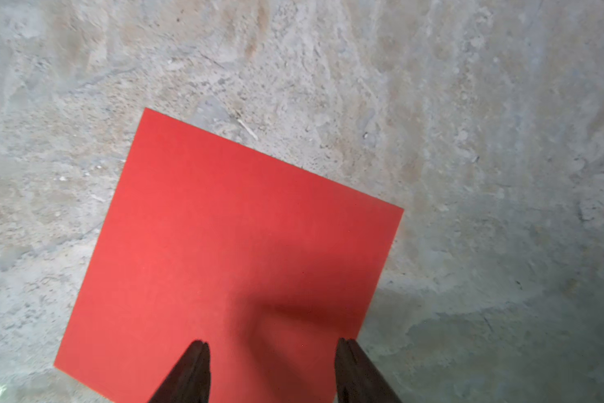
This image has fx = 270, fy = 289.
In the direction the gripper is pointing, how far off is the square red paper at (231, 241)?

0.037 meters more.

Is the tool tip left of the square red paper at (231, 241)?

No

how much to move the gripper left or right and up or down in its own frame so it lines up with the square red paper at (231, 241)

Shift 0.017 meters left and 0.022 meters up.

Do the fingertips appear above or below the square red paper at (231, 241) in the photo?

In the photo, the fingertips are below the square red paper at (231, 241).

